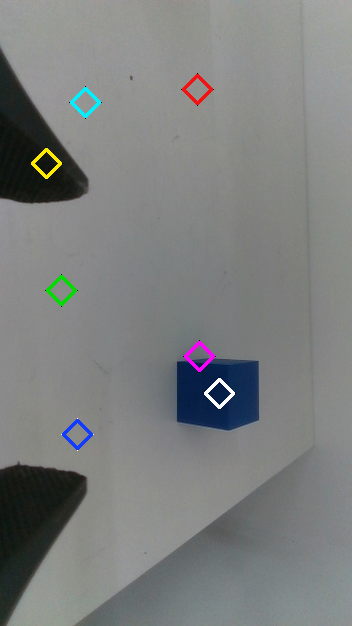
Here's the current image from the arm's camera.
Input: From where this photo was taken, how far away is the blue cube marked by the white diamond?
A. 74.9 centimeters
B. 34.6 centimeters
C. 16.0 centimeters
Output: B. 34.6 centimeters
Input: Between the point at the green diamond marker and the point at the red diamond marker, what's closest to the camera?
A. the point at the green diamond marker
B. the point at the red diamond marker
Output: A. the point at the green diamond marker
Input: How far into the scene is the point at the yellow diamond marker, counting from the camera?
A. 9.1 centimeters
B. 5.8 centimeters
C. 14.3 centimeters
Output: A. 9.1 centimeters
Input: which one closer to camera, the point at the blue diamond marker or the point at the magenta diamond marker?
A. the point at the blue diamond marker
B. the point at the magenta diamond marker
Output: A. the point at the blue diamond marker
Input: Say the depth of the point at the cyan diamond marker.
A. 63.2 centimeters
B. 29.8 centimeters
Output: B. 29.8 centimeters
